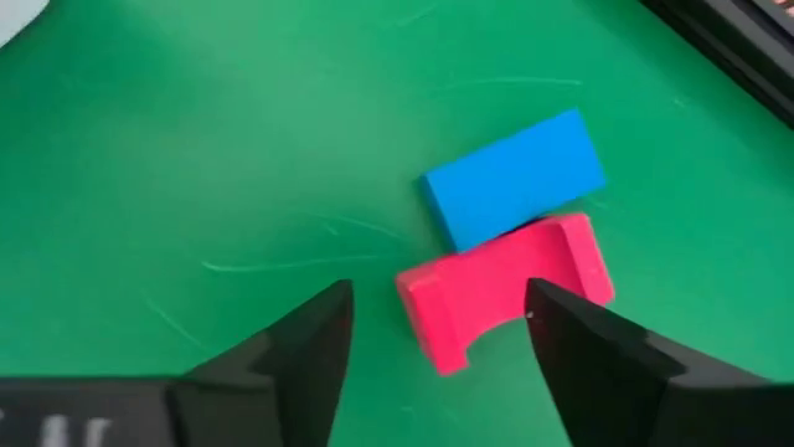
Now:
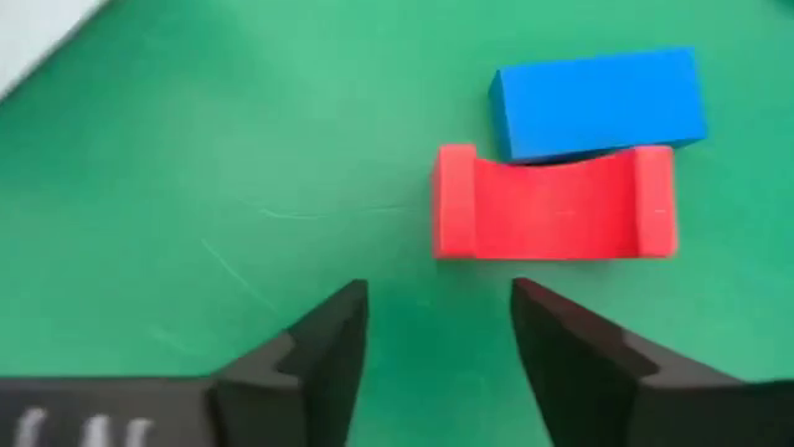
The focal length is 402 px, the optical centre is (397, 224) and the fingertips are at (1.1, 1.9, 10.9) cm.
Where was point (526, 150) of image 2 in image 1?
[469, 239]
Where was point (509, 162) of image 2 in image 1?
[457, 253]
